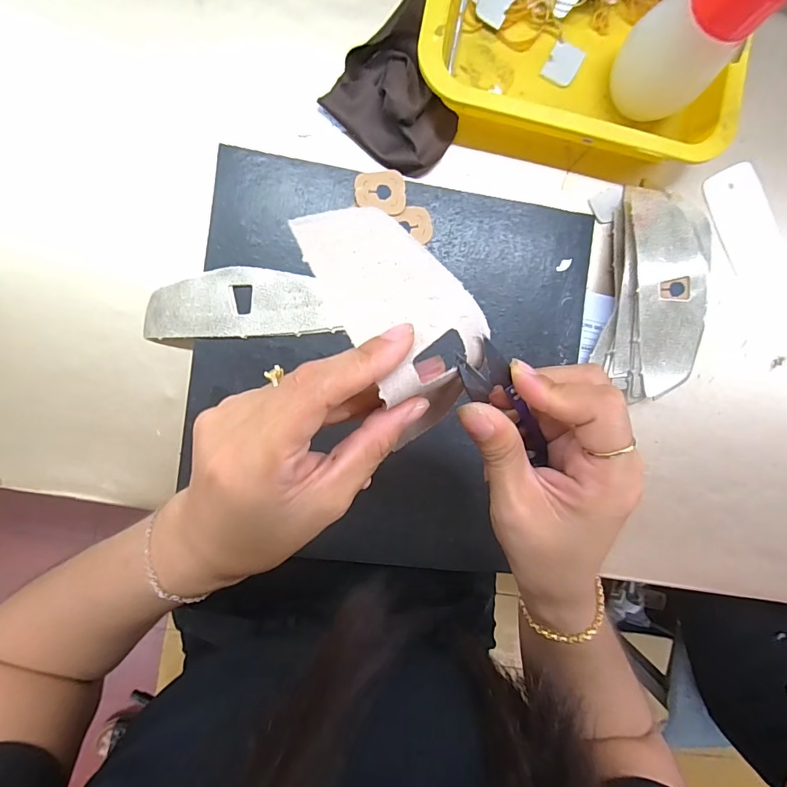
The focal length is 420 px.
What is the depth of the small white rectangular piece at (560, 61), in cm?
35.6
